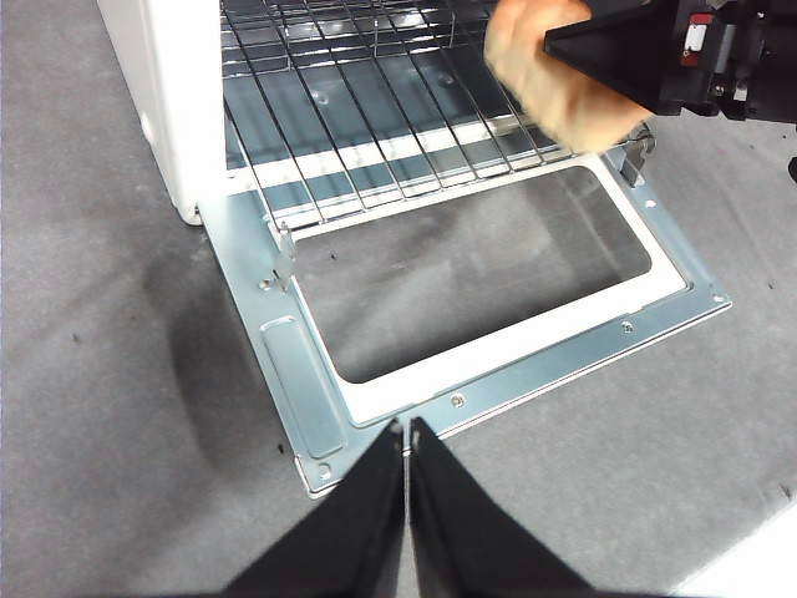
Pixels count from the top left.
Current distance from fingertips to the rack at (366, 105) in cm? -> Approx. 29.5 centimeters.
Current distance from fingertips to the bread in cm? -> Approx. 22.9 centimeters.
